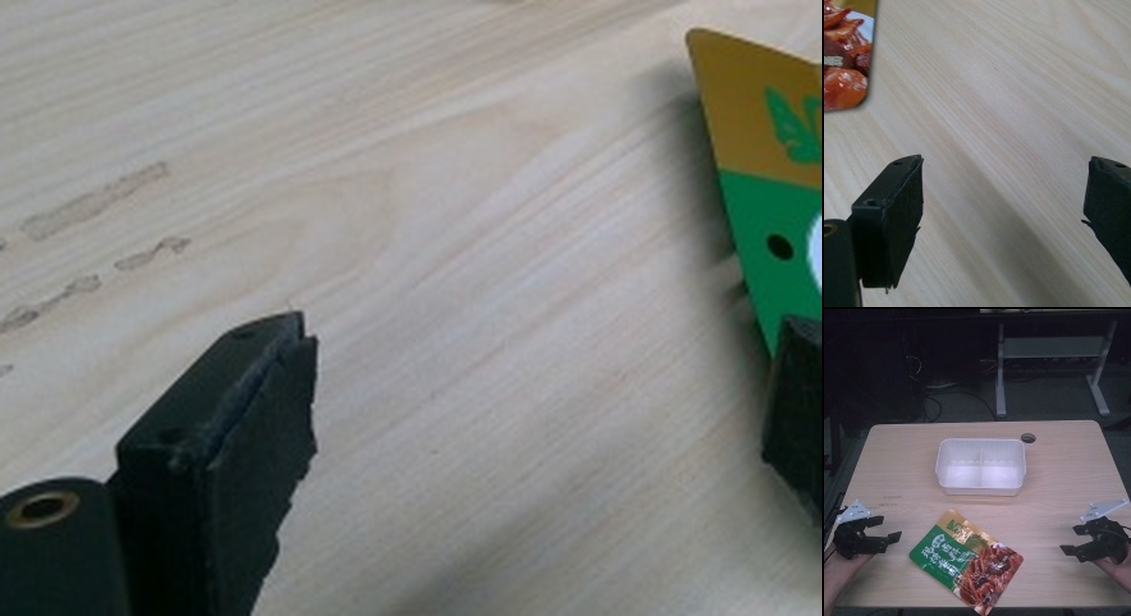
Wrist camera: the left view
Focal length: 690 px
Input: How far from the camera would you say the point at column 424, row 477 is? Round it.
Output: 15 cm
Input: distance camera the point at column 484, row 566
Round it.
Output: 14 cm
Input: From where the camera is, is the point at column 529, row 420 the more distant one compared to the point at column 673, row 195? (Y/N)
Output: N
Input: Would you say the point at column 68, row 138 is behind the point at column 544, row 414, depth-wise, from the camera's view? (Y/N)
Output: Y
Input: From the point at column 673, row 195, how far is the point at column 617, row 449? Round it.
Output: 8 cm
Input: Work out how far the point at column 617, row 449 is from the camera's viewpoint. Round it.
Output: 16 cm
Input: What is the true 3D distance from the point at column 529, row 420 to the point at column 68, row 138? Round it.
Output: 15 cm
